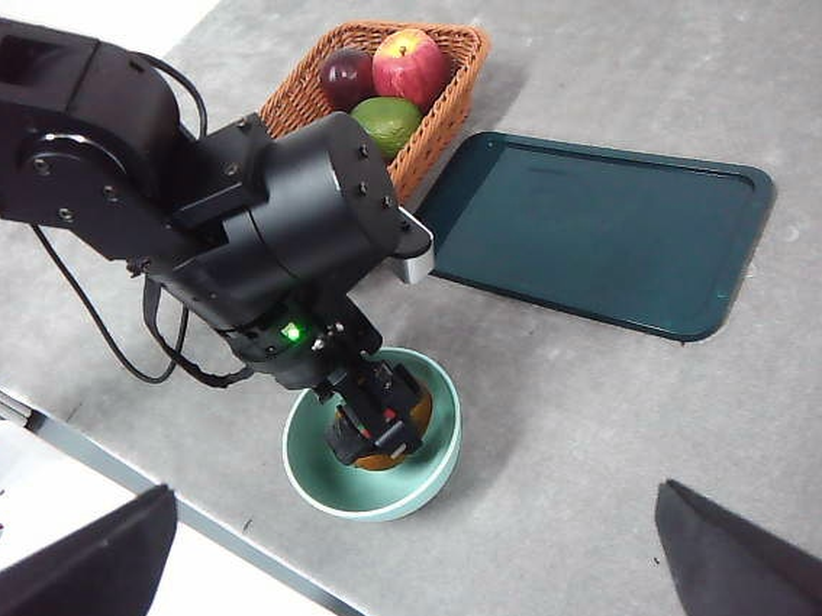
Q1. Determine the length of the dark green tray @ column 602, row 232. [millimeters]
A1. 269mm

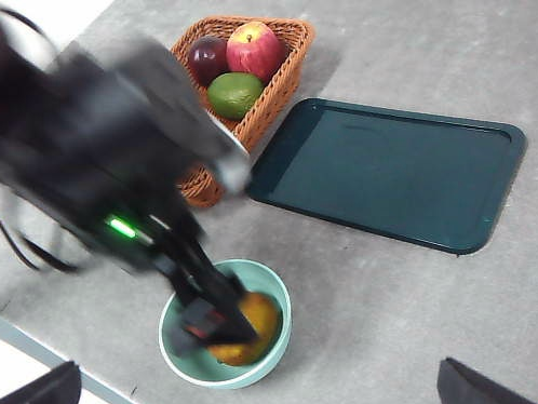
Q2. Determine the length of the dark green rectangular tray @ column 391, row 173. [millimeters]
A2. 270mm

